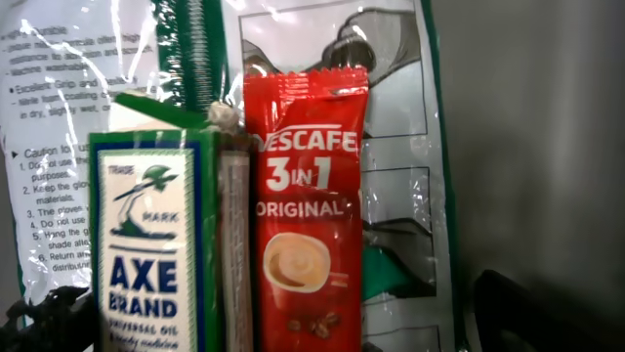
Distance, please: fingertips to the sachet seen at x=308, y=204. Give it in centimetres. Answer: The gap is 3.0 centimetres.
